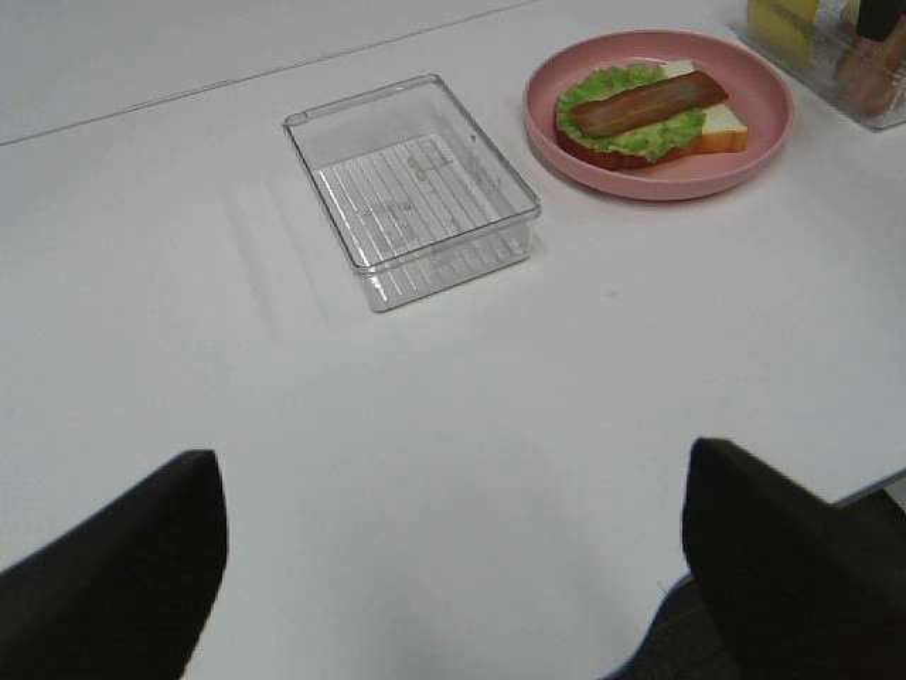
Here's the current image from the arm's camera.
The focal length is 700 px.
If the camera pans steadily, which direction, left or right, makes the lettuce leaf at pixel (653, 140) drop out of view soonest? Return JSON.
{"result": "left"}
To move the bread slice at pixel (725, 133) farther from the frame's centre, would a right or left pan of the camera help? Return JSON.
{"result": "left"}
